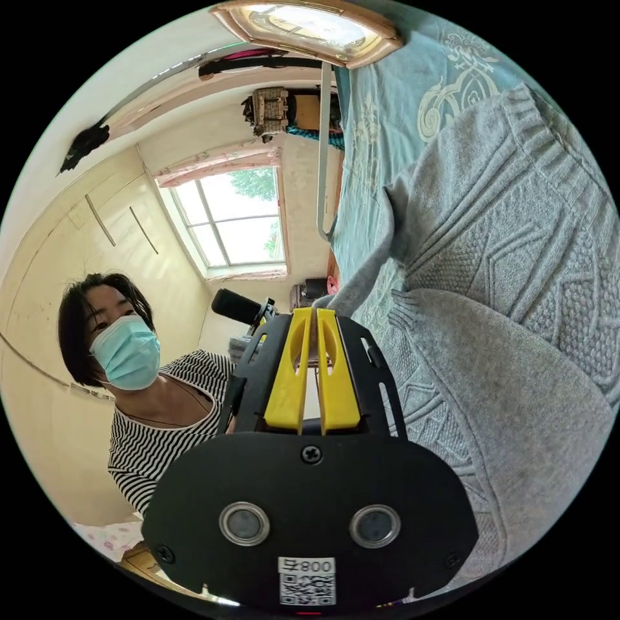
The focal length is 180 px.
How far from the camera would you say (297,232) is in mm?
4265

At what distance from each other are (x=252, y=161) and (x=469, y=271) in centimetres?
394.2

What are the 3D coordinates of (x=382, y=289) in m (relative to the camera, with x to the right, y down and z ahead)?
(0.214, -0.079, 0.532)

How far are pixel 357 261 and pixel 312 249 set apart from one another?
4.30 m

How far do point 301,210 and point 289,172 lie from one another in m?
0.92

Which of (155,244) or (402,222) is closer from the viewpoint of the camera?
(402,222)

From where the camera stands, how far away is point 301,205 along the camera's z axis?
3646 mm

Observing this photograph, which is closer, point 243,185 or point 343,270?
point 343,270

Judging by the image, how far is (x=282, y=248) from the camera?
4.99m

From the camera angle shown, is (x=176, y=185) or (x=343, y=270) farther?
(x=176, y=185)

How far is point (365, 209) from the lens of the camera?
0.60 metres

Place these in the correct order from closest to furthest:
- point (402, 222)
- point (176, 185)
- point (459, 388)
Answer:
point (459, 388) < point (402, 222) < point (176, 185)

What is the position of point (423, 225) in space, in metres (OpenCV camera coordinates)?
(0.203, -0.165, 0.275)

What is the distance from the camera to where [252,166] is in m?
2.67

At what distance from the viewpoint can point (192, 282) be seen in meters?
4.65

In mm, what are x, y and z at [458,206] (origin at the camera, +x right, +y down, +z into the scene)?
(212, -157, 185)

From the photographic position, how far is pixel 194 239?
13.900ft

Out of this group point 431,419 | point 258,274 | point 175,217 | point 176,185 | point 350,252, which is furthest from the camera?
point 258,274

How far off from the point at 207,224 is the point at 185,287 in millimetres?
1836

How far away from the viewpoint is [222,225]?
4090 millimetres

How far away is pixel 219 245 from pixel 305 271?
8.863 feet

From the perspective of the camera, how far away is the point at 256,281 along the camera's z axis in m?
5.58

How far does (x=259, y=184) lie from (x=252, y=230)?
4.427 feet
